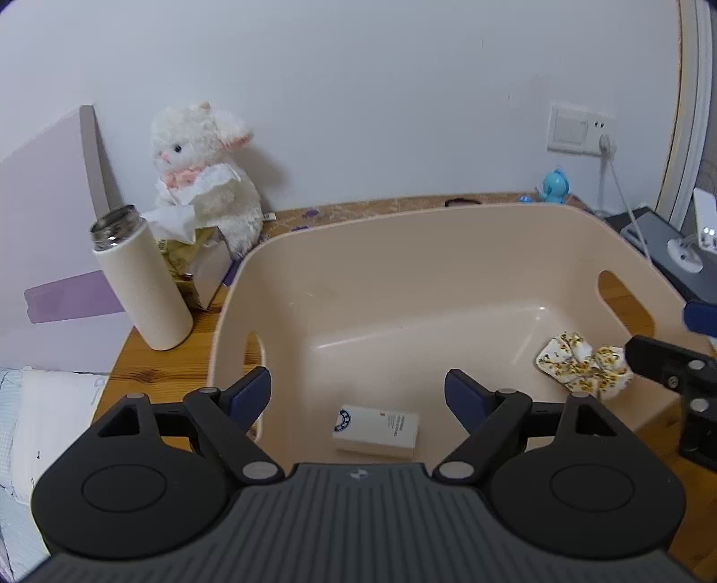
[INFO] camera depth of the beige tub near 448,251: 27.5 cm
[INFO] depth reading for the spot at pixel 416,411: 25.1 cm
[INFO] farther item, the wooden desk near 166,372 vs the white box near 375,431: the wooden desk
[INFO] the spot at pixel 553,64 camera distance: 39.1 cm
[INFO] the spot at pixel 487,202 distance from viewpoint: 51.7 cm
